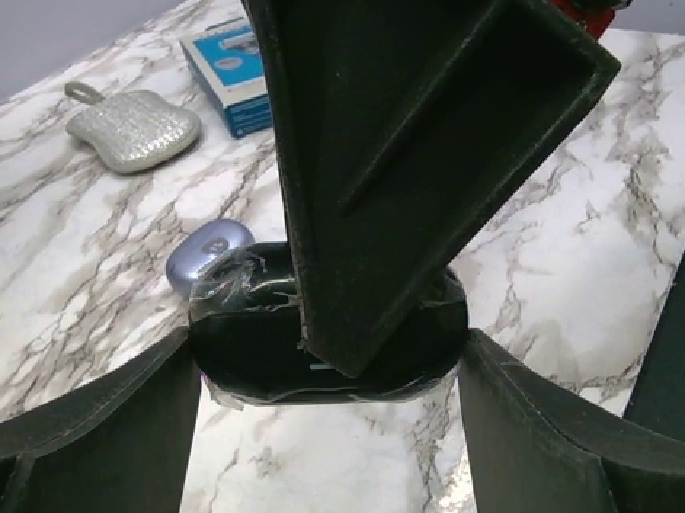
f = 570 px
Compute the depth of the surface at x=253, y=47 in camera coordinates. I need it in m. It's about 0.592 m away.
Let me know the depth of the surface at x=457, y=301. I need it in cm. Depth: 13.3 cm.
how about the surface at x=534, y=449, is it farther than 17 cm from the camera Nope.
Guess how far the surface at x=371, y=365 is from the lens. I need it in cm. Estimated at 13.1 cm.
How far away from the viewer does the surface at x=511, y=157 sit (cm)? Maybe 10.8 cm.
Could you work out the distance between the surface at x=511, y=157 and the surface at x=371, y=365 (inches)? Estimated: 2.2 in.
